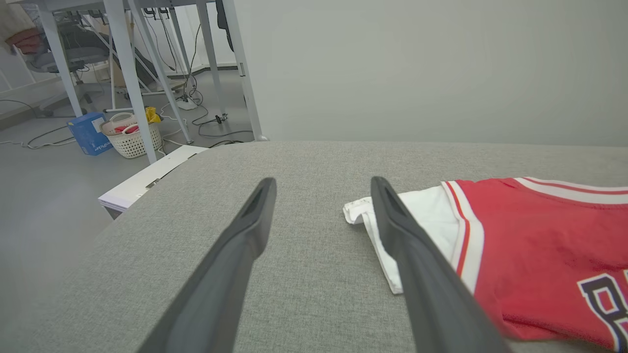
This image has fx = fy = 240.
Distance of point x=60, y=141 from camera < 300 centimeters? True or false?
true

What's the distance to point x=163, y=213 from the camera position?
30.2 centimeters

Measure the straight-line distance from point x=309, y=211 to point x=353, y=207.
5.1 centimeters

